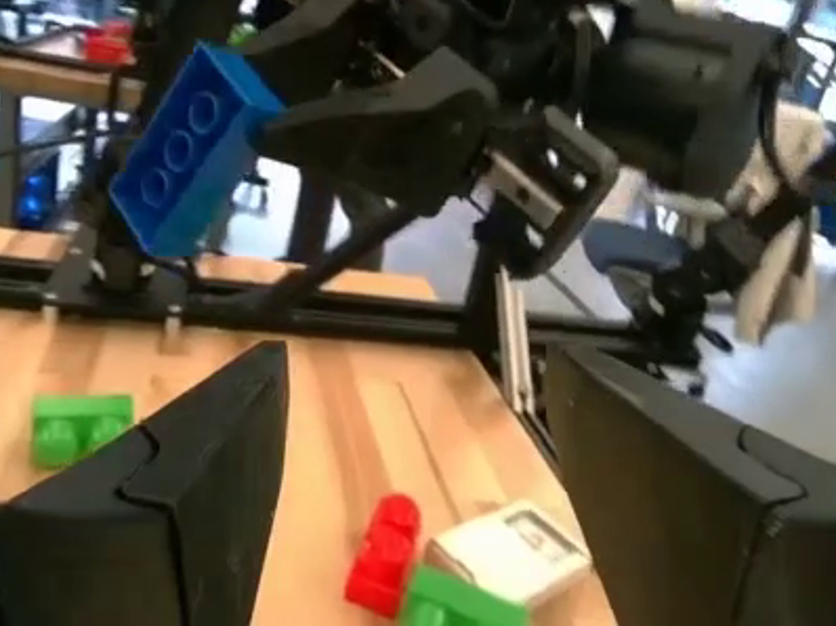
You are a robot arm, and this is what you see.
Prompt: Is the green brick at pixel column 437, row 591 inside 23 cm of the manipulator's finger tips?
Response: no

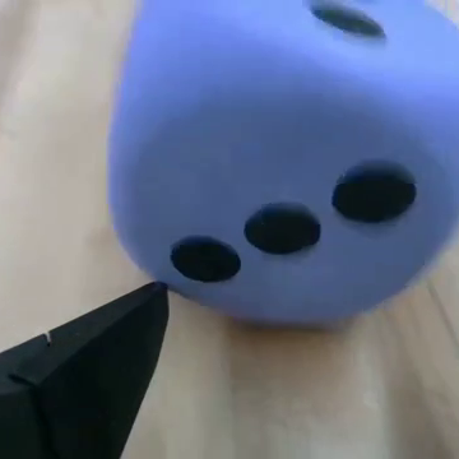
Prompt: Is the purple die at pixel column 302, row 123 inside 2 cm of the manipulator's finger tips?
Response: no

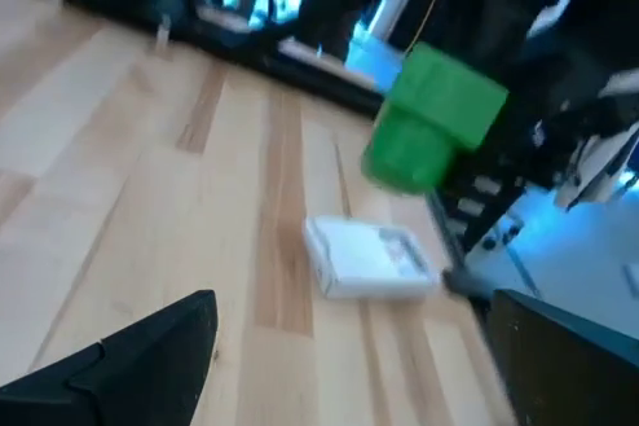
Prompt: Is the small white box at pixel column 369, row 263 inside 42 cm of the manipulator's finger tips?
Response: yes

